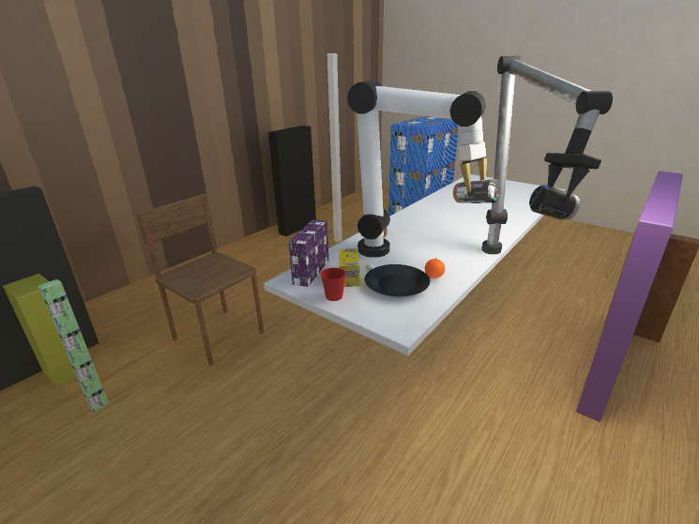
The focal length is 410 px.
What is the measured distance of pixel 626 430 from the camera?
75.18 inches

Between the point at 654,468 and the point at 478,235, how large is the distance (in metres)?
1.25

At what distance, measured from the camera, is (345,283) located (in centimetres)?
137.4

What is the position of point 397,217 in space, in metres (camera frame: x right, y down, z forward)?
(0.228, -0.211, 1.942)

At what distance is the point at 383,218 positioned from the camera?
1.54 metres

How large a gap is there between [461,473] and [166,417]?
1.42m

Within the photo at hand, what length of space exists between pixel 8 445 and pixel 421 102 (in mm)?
2345

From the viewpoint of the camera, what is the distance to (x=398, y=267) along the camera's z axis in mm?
1464

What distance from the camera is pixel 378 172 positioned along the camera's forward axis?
4.790 ft

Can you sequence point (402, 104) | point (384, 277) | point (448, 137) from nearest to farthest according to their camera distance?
point (402, 104) → point (384, 277) → point (448, 137)

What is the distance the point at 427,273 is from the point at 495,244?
1.171 feet

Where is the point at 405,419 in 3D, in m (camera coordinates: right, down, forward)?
(0.275, 0.771, 1.993)

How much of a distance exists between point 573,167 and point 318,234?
31.26 inches

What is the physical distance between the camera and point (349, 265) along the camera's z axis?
4.411 feet

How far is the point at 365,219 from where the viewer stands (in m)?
1.52

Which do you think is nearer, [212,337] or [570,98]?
[570,98]

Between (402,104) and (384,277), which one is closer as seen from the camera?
(402,104)

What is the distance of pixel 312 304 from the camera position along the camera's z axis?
128.9cm

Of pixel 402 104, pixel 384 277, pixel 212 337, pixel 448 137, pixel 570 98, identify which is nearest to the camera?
pixel 570 98

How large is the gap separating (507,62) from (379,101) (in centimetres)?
45.9

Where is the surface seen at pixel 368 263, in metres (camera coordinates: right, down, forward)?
(0.068, 0.007, 1.471)

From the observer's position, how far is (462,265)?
1.50 m
